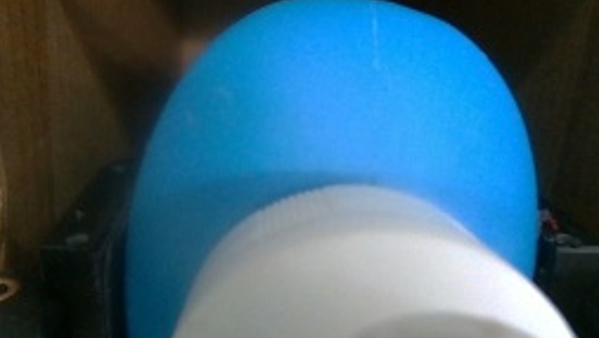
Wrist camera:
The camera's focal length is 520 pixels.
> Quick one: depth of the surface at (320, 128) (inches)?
About 2.9 inches.
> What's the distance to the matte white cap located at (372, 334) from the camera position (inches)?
About 2.0 inches.
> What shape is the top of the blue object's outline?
Rounded, like a dome
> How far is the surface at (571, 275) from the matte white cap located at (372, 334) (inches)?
About 1.9 inches.
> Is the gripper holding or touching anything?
It seems to be holding the blue object with the white cap, between the dark parts on either side, though contact isn't clear.
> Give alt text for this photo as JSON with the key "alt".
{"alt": "Close-up of a rounded blue object with a white ridged cap in front of a brown background"}
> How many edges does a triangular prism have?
A triangular prism has nine edges.
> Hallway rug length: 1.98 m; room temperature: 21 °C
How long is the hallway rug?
The hallway rug is 1.98 m long.
